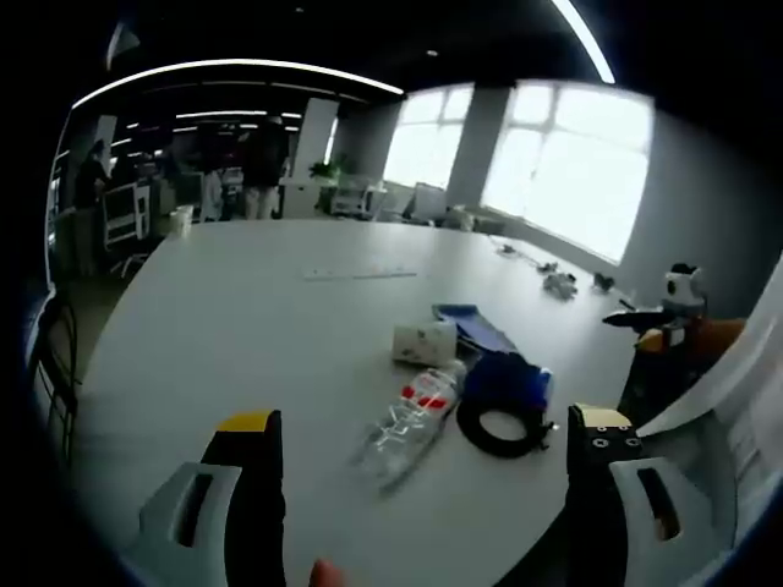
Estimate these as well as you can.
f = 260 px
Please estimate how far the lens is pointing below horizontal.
~26 deg
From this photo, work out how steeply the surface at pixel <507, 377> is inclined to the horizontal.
~51 deg
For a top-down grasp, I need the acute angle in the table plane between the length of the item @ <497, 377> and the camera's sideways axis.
~13 deg
